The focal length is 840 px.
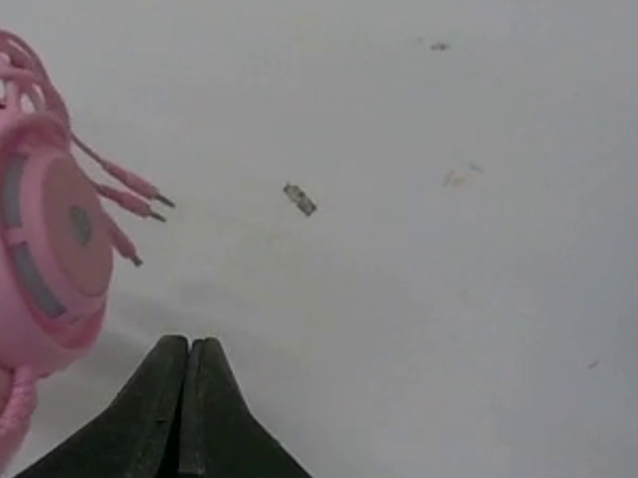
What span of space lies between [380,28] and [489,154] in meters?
0.149

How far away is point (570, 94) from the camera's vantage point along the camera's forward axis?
58.6 cm

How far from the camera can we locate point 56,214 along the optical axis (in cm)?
29.3

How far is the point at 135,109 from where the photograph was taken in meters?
0.625

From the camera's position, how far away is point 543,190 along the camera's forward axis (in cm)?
54.0

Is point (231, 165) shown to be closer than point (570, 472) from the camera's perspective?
No

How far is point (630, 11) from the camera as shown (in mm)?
626

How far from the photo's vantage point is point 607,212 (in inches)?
20.69

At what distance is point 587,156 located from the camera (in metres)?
0.552

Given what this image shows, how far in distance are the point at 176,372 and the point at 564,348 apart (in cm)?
38.7

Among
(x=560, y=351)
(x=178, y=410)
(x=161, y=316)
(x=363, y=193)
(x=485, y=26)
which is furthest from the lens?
(x=485, y=26)

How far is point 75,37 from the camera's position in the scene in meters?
0.684

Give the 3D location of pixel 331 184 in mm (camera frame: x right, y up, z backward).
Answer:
(7, 36, -561)

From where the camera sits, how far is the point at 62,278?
28.9 centimetres

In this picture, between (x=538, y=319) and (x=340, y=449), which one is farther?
(x=538, y=319)

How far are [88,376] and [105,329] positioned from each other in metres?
0.033

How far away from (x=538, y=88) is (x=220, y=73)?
0.230 metres

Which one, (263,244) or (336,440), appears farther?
(263,244)

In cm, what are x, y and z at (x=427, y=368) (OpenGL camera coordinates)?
(5.9, -7.2, -47.5)

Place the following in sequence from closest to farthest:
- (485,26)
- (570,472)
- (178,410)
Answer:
(178,410), (570,472), (485,26)

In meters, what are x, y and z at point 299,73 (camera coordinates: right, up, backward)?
(-0.016, 0.123, -0.628)

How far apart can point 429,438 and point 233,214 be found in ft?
0.646

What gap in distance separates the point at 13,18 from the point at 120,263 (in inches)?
11.96
